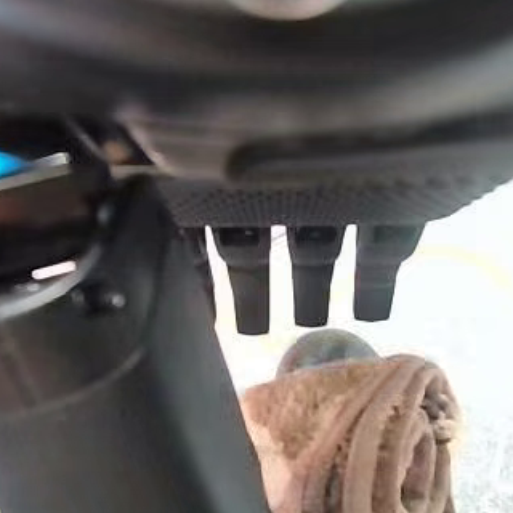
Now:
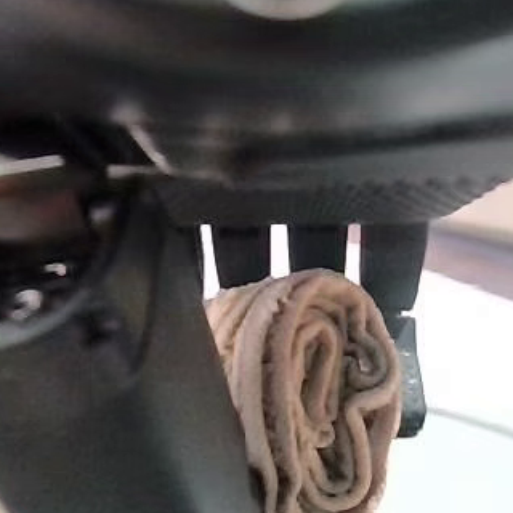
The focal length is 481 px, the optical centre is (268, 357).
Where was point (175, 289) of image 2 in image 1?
on the gripper
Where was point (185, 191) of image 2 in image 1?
on the gripper
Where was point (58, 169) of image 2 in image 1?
on the gripper
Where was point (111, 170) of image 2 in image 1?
on the gripper
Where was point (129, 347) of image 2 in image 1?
on the gripper
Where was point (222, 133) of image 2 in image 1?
on the gripper
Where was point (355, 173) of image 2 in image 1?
on the gripper
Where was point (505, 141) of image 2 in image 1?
on the gripper
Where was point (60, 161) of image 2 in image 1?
on the gripper
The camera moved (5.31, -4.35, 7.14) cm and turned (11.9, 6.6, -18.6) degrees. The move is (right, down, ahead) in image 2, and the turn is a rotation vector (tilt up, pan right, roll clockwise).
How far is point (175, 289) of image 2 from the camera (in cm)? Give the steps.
Match in image 1: it moves with the camera, so can't triangulate
Depth by eye ≈ 6.7 cm
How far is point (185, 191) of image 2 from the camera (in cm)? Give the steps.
Match in image 1: it moves with the camera, so can't triangulate
Depth by eye ≈ 6.6 cm
